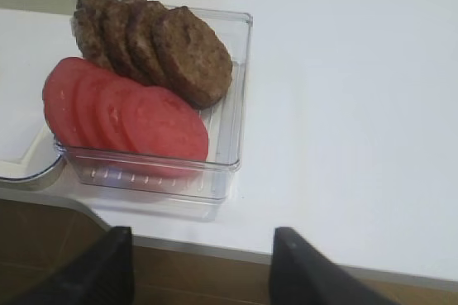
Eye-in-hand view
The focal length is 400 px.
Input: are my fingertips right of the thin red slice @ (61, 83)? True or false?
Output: true
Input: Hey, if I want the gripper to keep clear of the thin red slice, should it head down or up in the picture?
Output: down
